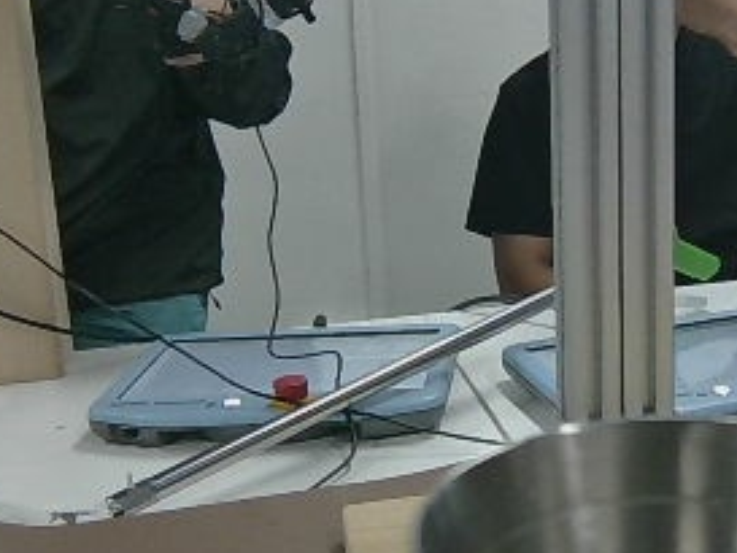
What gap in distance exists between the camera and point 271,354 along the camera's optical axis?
120.1 centimetres

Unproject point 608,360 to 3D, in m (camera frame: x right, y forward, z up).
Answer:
(0.130, 0.671, -0.046)

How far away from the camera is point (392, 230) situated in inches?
104.80

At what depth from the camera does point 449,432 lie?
41.06 inches

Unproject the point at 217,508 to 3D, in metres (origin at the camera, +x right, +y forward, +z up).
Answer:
(-0.079, 0.687, -0.123)

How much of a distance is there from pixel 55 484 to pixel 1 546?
36.3cm

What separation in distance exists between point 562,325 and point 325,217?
6.503 ft

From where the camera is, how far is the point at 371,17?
2.555m

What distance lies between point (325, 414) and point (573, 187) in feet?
1.362

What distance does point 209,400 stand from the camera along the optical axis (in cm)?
109.6

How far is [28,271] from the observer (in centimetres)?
126.3

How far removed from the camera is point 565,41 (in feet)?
2.086

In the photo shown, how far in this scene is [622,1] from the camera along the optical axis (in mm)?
631

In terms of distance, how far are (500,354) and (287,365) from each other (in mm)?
215

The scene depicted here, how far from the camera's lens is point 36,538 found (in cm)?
66.9

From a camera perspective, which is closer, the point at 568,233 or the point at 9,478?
the point at 568,233

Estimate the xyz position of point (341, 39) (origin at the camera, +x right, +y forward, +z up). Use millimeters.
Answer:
(-52, 2556, 477)

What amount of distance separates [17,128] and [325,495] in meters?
0.671
